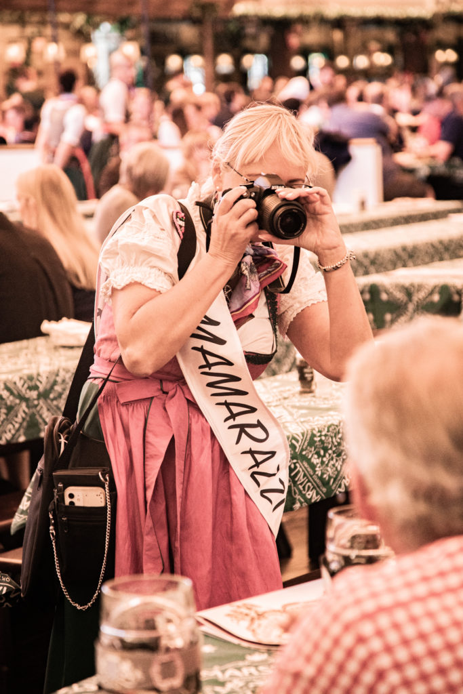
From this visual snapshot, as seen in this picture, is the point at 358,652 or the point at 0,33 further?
the point at 0,33

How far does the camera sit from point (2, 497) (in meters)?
5.56

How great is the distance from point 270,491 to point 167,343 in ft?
1.48

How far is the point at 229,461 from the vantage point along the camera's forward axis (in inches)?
129

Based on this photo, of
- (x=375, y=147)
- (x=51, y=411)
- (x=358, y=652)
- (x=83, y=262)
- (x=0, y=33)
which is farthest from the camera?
(x=0, y=33)

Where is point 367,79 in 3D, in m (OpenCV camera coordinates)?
(3.20, -6.29, 44.09)

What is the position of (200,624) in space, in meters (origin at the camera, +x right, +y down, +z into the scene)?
(-0.04, 0.35, 2.38)

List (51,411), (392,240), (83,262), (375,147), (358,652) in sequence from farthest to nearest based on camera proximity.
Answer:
(375,147) > (392,240) > (83,262) > (51,411) > (358,652)

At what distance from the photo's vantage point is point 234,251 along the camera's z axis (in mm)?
3066

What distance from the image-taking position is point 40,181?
792cm

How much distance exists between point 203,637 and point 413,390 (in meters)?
0.86

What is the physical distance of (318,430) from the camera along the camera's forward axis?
429 cm

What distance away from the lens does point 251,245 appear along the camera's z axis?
11.1ft

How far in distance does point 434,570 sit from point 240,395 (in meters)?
1.76

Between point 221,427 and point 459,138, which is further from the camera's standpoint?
point 459,138

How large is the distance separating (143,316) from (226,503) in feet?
1.60

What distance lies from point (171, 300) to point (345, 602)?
5.07 feet

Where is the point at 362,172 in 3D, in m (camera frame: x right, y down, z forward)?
(1.23, -1.65, 17.69)

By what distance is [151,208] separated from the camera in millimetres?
3178

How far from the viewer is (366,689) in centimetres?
143

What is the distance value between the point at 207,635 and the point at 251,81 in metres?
40.0

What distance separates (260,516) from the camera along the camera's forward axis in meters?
3.33

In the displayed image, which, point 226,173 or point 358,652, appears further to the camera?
point 226,173
